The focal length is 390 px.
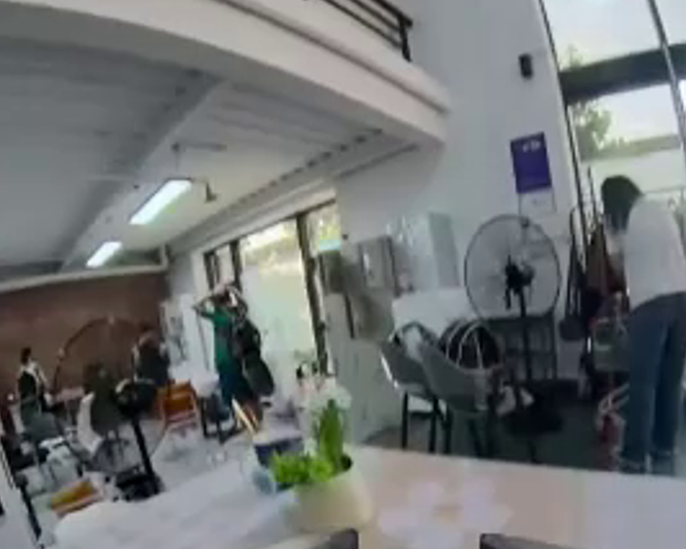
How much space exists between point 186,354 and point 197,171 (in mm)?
2874

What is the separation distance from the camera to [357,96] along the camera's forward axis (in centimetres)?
262.5

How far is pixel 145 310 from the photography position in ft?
20.00

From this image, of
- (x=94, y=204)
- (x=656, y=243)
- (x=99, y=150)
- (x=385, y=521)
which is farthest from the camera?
(x=94, y=204)

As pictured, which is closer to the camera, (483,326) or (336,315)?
(483,326)

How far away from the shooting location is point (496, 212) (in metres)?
3.15

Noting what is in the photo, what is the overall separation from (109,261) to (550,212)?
18.767ft

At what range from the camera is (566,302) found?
2752 millimetres

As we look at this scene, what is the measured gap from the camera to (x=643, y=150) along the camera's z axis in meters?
2.50

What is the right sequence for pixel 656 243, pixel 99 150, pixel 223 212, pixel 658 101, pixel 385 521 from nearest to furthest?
pixel 385 521 → pixel 656 243 → pixel 658 101 → pixel 99 150 → pixel 223 212

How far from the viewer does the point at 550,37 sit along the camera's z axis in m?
2.89

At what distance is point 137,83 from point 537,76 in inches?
114.78

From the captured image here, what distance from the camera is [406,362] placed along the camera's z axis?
212.2 centimetres

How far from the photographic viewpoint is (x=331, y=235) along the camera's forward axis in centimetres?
486.0

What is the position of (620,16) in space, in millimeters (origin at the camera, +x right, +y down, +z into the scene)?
(2125, -2267, 2527)

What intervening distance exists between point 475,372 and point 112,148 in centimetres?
335.4

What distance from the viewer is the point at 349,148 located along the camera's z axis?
4.11 metres

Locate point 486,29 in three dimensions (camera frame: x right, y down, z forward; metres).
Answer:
(1.163, -2.231, 3.147)

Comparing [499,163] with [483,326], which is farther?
[499,163]

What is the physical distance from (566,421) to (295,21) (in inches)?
120.97

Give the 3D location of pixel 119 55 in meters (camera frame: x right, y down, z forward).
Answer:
(-1.318, -1.296, 2.130)

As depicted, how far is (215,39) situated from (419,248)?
2.19 meters
